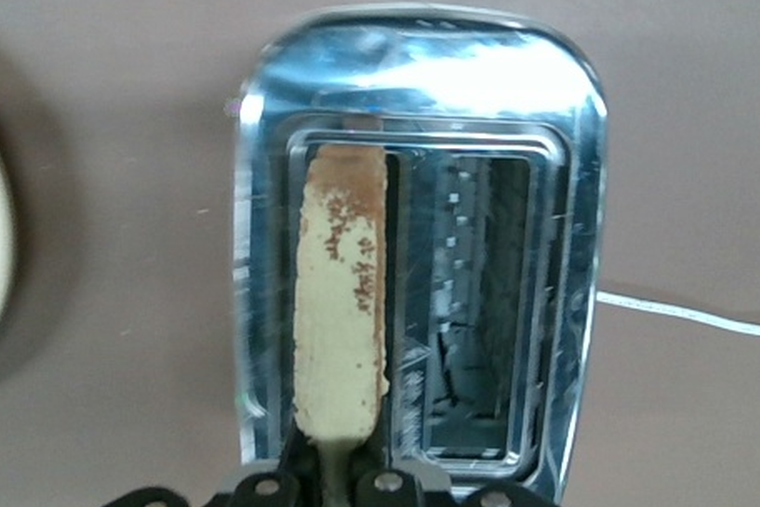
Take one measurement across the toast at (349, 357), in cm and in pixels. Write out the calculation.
Actual size ≈ 1.7 cm
Edge pixels: (295, 357), (384, 357)
Size in pixels = 384 − 295 = 89 px
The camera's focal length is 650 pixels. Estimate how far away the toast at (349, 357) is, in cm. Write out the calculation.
Depth = focal length × actual size / size in pixels = 650 × 1.7 / 89 = 12.4 cm
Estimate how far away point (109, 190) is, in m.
0.446
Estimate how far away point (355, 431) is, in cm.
12.7
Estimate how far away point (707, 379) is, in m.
0.476
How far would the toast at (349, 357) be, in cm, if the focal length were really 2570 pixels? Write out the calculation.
Depth = focal length × actual size / size in pixels = 2570 × 1.7 / 89 = 49.1 cm
